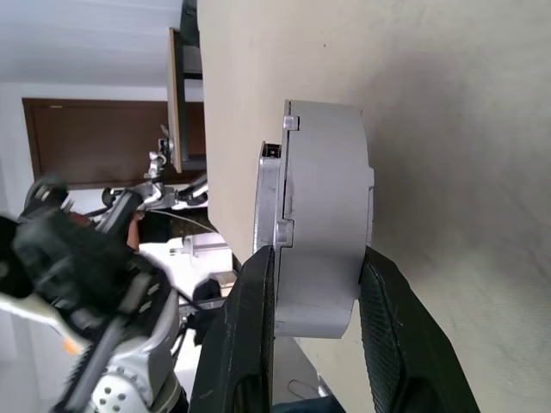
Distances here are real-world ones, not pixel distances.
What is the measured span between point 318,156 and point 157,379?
24.5 centimetres

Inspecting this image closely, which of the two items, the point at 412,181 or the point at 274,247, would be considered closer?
the point at 274,247

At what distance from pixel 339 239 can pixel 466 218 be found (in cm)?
6.0

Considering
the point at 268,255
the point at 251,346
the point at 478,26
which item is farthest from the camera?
the point at 478,26

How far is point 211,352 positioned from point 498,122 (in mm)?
106

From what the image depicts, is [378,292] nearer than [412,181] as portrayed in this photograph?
Yes

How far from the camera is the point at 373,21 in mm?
162

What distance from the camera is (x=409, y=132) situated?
0.14 metres

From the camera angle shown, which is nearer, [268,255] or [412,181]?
[268,255]

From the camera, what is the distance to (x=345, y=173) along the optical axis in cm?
8.9

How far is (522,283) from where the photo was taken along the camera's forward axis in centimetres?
10.3

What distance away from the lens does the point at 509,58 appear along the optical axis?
0.333ft

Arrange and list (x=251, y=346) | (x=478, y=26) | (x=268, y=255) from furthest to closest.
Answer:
(x=478, y=26), (x=268, y=255), (x=251, y=346)

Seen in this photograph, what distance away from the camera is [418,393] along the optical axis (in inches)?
2.37

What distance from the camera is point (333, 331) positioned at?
9.5cm

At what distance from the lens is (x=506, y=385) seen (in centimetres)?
11.3

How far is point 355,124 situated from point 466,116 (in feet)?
0.15

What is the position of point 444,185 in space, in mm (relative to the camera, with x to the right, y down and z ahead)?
(65, -8, 127)

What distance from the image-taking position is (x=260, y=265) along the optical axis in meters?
0.08

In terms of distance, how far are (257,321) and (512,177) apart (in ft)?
0.29

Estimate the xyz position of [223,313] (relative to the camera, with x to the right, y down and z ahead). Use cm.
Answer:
(-1.0, 2.2, 7.0)

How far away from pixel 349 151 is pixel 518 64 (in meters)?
0.06

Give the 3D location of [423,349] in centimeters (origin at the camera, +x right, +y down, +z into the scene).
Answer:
(2.9, 2.7, 6.4)
